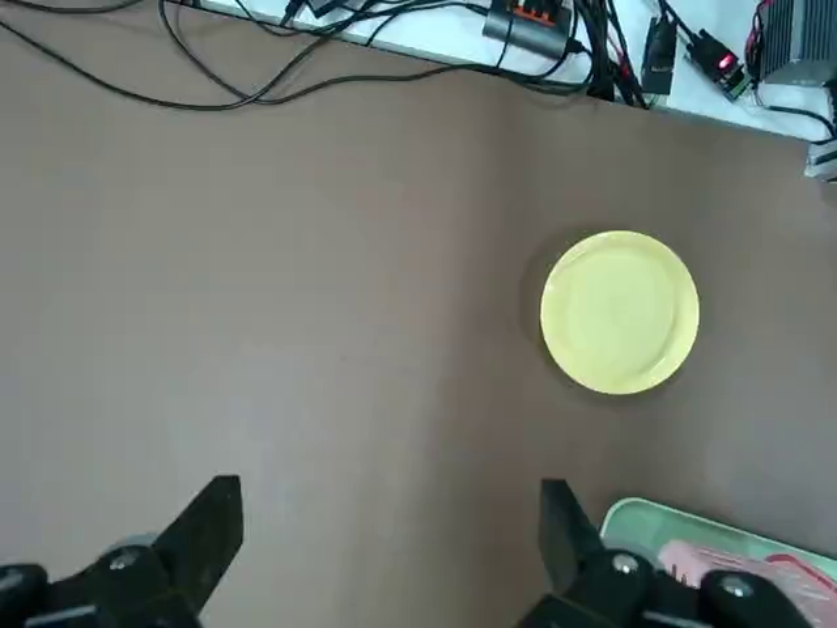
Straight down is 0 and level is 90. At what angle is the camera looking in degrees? 3 deg.
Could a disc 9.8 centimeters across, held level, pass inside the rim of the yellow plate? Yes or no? Yes.
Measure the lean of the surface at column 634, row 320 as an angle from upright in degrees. 89 deg.
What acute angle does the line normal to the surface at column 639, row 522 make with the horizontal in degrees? 89 deg.
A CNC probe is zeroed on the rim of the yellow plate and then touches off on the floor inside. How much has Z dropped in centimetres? 1.3 centimeters.
